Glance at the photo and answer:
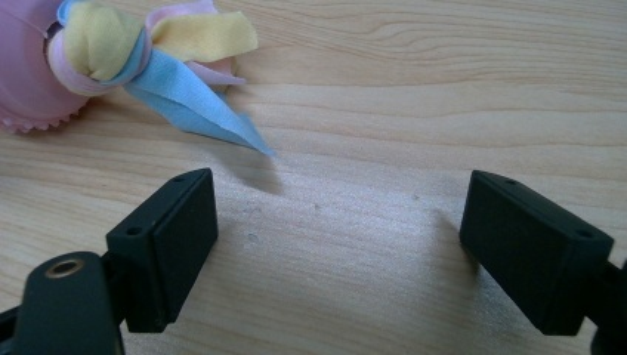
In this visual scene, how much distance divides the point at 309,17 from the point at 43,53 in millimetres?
103

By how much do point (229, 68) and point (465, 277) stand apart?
108 millimetres

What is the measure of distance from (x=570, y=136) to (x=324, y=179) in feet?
0.305

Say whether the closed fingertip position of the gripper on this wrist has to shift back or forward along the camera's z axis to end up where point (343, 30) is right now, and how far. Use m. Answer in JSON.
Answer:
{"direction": "forward", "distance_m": 0.032}

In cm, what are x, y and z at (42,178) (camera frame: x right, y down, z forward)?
(-9.3, 0.0, 11.0)

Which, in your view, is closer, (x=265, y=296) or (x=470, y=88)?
(x=265, y=296)

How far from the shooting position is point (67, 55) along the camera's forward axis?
0.085m

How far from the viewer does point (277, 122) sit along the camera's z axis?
121 mm

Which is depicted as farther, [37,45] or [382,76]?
[382,76]

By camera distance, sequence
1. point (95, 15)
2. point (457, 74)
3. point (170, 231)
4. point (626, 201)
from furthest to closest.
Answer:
point (457, 74) > point (626, 201) > point (95, 15) > point (170, 231)

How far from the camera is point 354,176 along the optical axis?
0.362 feet

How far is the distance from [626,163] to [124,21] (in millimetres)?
170

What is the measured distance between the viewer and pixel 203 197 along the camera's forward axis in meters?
0.077

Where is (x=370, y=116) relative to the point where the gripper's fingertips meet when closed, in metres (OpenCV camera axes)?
(0.013, -0.030, 0.010)

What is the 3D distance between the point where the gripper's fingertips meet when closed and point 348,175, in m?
0.008

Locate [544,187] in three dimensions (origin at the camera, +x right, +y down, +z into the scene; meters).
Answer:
(0.079, 0.003, 0.109)

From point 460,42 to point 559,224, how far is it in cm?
10.6

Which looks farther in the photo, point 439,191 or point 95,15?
point 439,191

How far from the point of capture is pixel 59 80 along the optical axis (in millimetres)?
92

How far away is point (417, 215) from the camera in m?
0.104

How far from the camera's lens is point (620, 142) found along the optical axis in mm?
117

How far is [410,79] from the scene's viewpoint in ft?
0.430

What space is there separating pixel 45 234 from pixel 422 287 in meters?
0.117

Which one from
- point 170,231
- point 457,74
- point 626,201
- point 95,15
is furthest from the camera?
point 457,74

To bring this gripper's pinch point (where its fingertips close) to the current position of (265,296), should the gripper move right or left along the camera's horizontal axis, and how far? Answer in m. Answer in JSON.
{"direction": "left", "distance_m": 0.023}

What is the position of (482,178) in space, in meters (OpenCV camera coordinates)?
(0.043, 0.000, 0.082)

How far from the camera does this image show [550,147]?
0.116 meters
